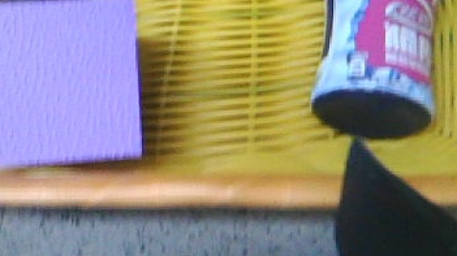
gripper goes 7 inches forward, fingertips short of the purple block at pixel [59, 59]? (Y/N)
N
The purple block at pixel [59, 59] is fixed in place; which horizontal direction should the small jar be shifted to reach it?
Left
